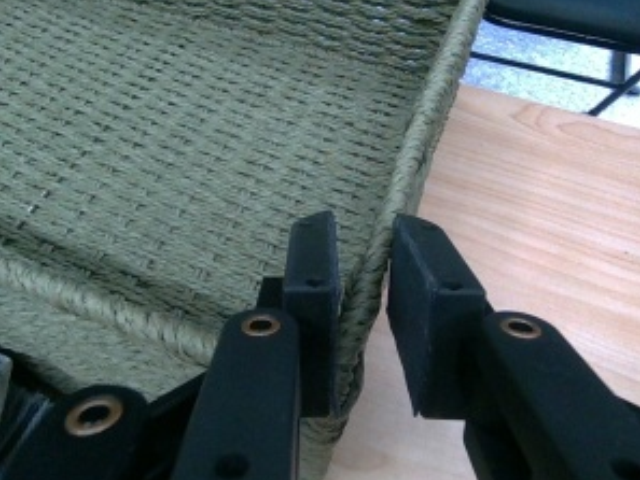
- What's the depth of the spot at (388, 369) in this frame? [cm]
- Roughly 21.0 cm
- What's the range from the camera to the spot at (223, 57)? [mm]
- Roughly 315 mm
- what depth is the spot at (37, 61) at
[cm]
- Roughly 31.1 cm
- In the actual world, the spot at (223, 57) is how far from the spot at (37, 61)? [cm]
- Roughly 12.5 cm
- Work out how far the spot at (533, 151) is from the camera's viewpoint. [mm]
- Roughly 289 mm
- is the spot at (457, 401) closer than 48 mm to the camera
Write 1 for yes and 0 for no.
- 0
